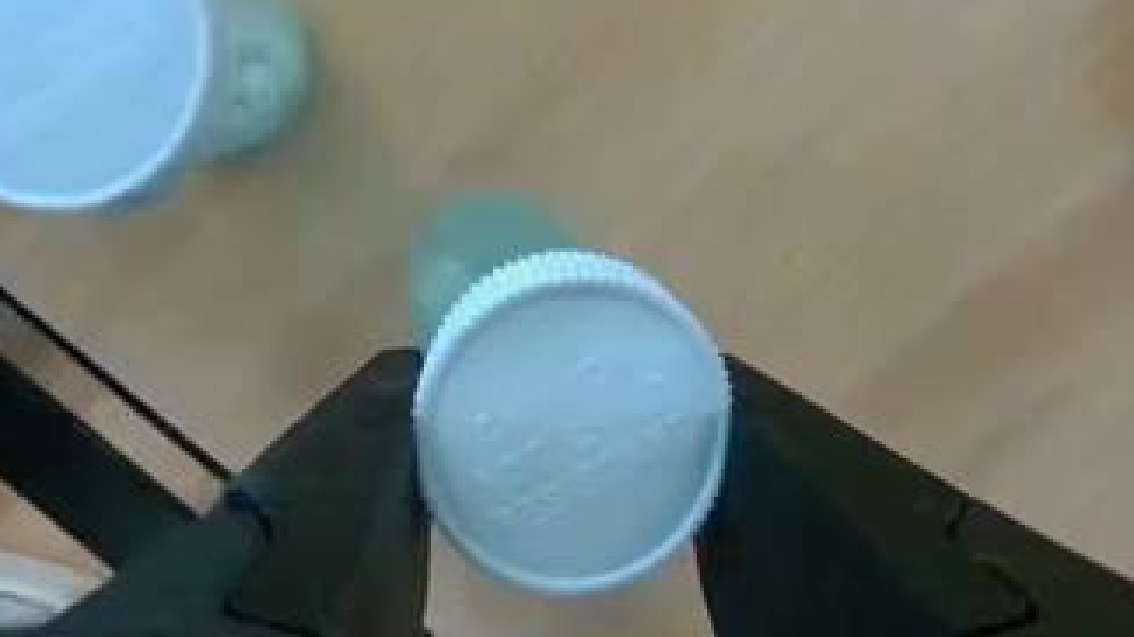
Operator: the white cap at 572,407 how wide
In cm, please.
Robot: 2.5 centimeters
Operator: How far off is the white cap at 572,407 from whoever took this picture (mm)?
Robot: 90 millimeters
